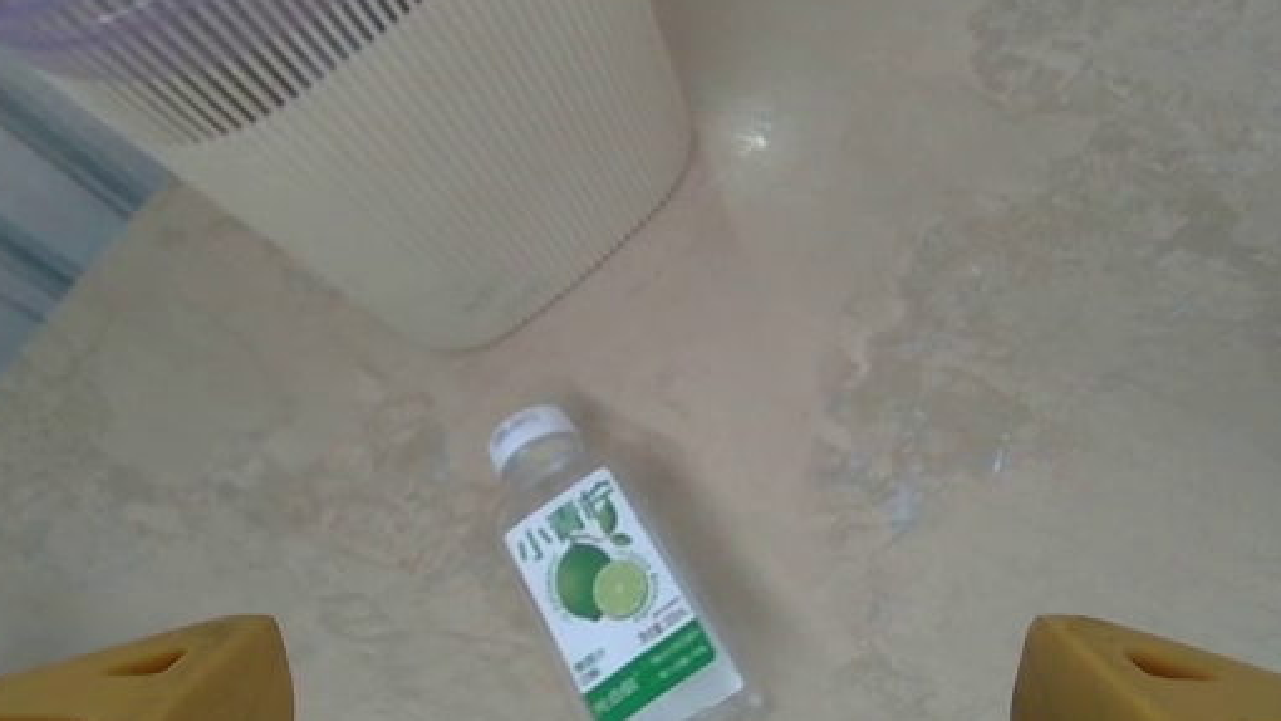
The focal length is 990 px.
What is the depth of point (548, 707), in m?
0.415
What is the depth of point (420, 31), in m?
0.349
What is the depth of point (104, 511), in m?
0.548
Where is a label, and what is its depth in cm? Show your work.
Location: (619, 619)
Edges: (551, 501), (660, 694)
Apparent size = √((660 − 551)² + (694 − 501)²) = 222 px
Real size ≈ 8.9 cm
Depth = focal length × real size / apparent size = 990 × 8.9 / 222 = 39.7 cm
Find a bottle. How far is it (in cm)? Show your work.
Location: (659, 687)
Edges: (543, 621), (667, 550)
Apparent size = √((667 − 543)² + (621 − 550)²) = 143 px
Real size ≈ 5.7 cm
Depth = focal length × real size / apparent size = 990 × 5.7 / 143 = 39.5 cm
